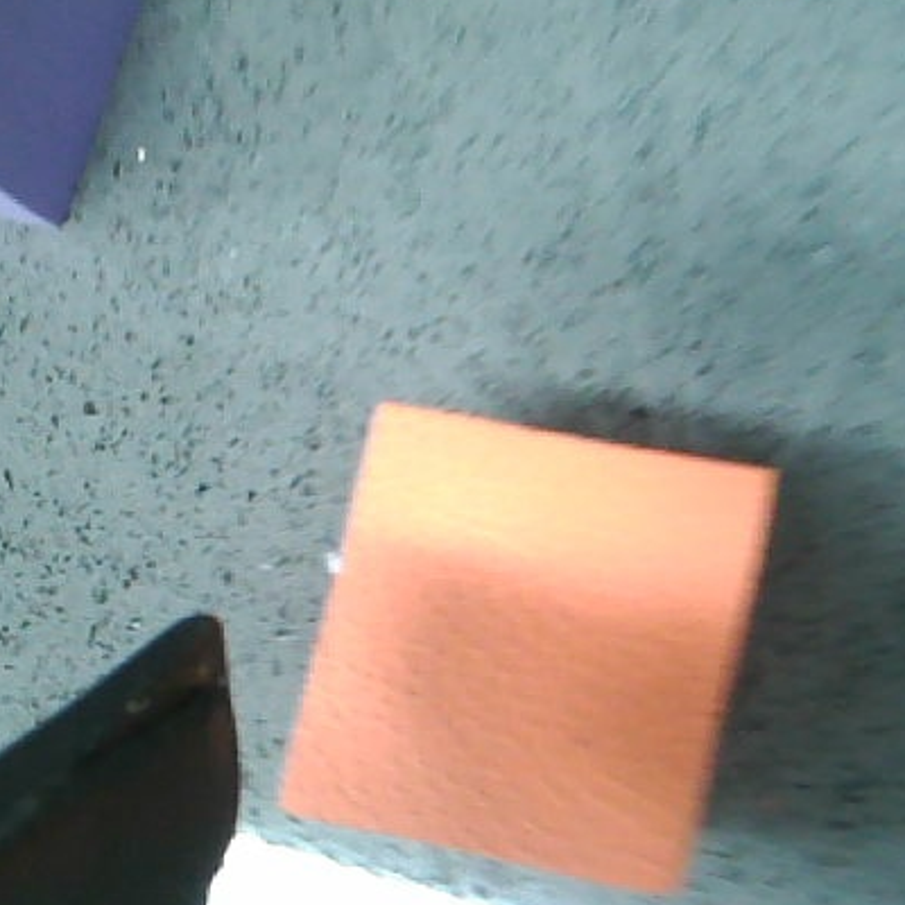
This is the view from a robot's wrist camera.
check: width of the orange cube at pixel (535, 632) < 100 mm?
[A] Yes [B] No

[A] Yes

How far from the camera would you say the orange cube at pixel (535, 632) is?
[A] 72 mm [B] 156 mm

[B] 156 mm

